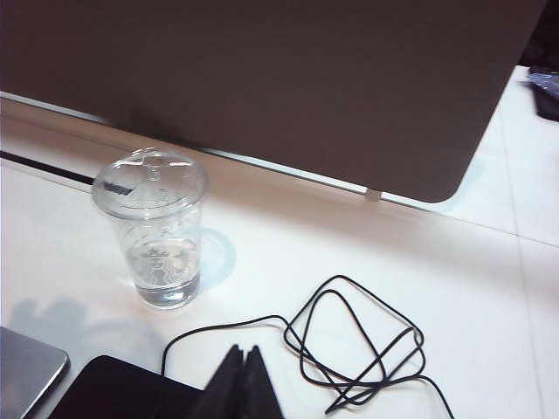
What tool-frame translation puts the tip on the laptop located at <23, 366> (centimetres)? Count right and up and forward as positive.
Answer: (-21.9, -21.2, 15.3)
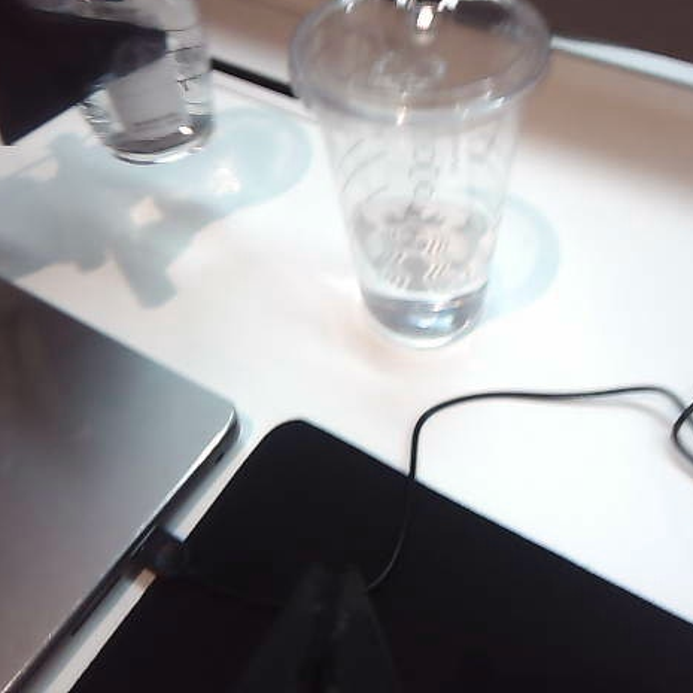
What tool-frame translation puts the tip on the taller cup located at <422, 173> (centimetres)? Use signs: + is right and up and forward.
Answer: (1.3, 0.2, 17.8)
